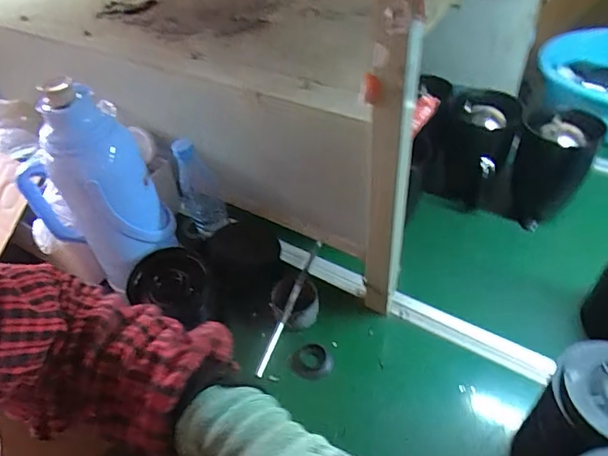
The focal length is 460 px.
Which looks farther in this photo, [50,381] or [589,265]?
[589,265]

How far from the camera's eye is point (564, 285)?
0.838 meters

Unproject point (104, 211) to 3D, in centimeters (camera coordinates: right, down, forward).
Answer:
(-27.4, -2.3, 63.5)

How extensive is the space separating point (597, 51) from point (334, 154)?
439 millimetres

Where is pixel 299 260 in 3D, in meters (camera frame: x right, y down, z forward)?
(-0.009, 0.059, 0.837)

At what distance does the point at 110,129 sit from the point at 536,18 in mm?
768

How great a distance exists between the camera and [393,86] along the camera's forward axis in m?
0.457

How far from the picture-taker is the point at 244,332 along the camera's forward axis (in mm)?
735

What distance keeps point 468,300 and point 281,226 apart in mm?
414

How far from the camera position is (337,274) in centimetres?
82.0

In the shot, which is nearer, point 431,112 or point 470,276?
point 431,112

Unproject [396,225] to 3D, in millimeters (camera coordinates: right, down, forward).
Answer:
(130, -4, 651)

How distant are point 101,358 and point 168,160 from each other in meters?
0.555

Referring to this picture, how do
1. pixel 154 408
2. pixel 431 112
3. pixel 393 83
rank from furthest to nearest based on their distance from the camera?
pixel 431 112 → pixel 393 83 → pixel 154 408

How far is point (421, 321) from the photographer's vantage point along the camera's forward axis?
74.2cm

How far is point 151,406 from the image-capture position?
0.923 ft

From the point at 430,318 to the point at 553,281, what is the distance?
10.95 inches

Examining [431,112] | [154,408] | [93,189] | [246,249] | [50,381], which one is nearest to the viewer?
[154,408]

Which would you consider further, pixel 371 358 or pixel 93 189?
pixel 371 358

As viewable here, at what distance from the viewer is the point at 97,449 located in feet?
2.709

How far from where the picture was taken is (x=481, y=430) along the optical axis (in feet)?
2.005

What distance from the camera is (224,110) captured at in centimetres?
65.6

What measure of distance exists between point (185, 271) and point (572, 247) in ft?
2.184
